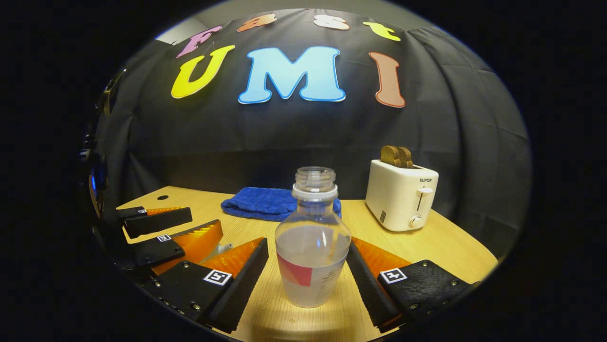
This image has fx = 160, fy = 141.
Question: What's the camera's distance to the surface at (x=241, y=80) (mm)? Leave out the unit.
Answer: 372

Question: Can you estimate how far the surface at (x=241, y=80) is from the white toaster near (x=403, y=194) (mm)? Leave out the unit.
Answer: 583

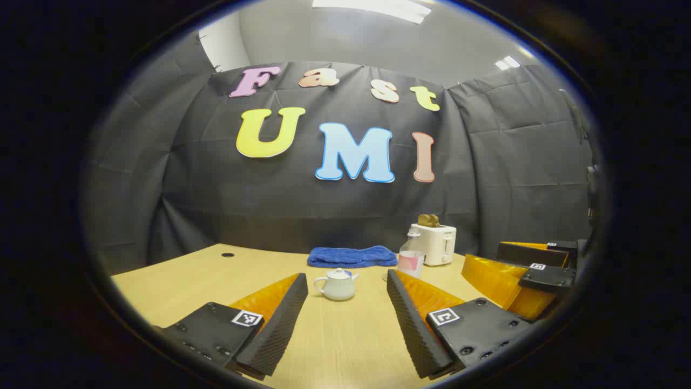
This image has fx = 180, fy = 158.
Question: What's the camera's distance to the surface at (x=254, y=108) (mm)? Leave out the unit.
Answer: 776

Question: Can you estimate how far the surface at (x=415, y=275) is from the surface at (x=484, y=196) (mm)? Leave out the unit.
Answer: 741

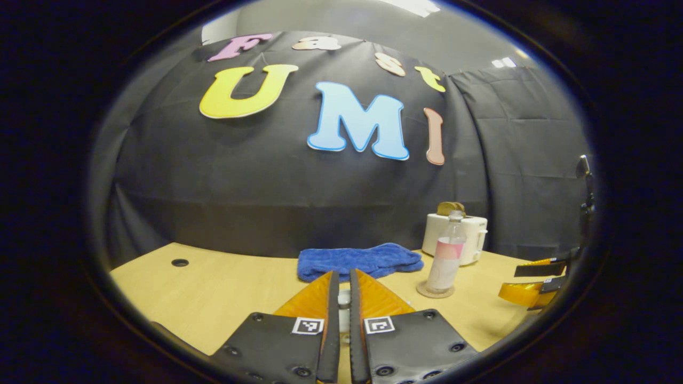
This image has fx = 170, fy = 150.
Question: What's the camera's distance to the surface at (x=237, y=191) (mm)? Leave out the unit.
Answer: 449

Question: Can you estimate how far the lid near (x=343, y=309) is from the bottle near (x=447, y=250) (mm)? Leave out the unit.
Answer: 293

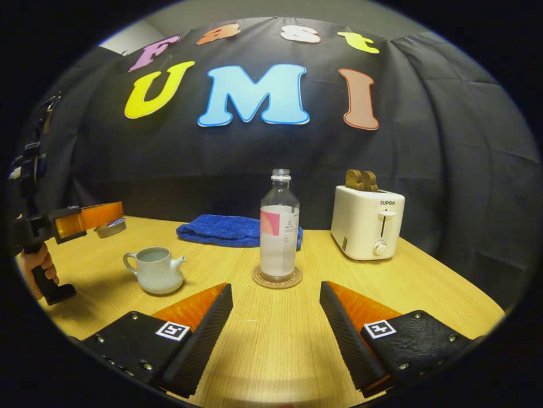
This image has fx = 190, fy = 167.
Question: What's the camera's distance to the round coaster near (x=276, y=279) (mm)? Leave out the unit.
Answer: 244

Question: Can you estimate how far the blue towel near (x=223, y=230) is from the white teapot near (x=155, y=271) (mm)? Leave out the unit.
Answer: 225

